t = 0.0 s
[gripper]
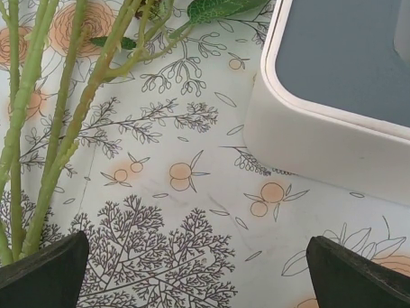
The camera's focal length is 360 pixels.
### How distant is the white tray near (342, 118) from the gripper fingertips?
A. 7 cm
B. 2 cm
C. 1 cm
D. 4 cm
A

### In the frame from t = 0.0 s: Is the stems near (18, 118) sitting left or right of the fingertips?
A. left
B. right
A

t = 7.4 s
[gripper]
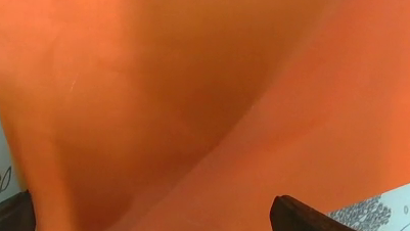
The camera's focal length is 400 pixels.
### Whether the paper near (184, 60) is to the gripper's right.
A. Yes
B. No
A

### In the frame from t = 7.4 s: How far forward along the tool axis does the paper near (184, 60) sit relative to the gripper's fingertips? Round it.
4 cm

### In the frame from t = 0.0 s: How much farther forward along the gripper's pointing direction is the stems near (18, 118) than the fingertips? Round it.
5 cm

